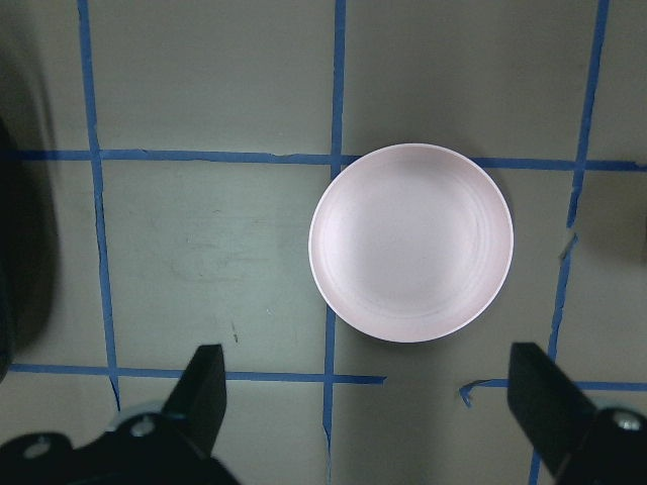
| lens-to-spot at pixel 549,159 distance | 459 millimeters |
| est. distance the spot at pixel 456,124 to the spot at pixel 194,147 | 254 millimeters |
| camera depth of the spot at pixel 456,124 | 453 millimeters |
| distance between the spot at pixel 491,325 and the spot at pixel 549,159 | 179 millimeters |
| the spot at pixel 491,325 depth | 498 millimeters |
